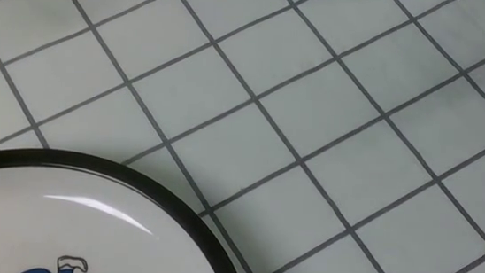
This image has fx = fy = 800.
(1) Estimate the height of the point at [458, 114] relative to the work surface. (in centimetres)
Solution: 0.0 centimeters
